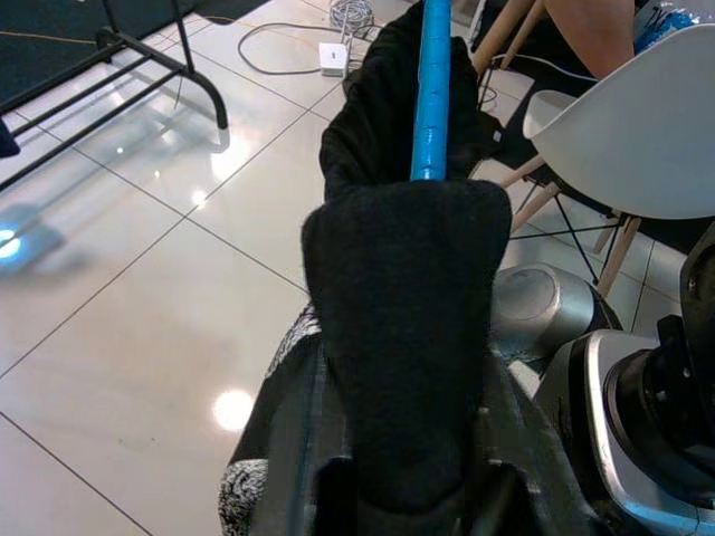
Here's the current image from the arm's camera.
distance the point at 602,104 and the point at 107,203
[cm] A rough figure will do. Best guess: 105 centimeters.
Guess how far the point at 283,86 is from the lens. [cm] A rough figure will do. Depth: 142 centimeters.
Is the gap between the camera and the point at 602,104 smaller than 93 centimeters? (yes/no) Yes
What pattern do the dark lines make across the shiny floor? A grid of large tiles
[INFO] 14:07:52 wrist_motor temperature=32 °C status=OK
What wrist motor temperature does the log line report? 32 °C
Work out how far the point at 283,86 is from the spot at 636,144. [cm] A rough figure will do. Close to 106 centimeters.
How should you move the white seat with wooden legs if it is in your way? Grip it firmly and move it slowly, keeping its legs clear of the nearby cables.
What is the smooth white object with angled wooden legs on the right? A chair
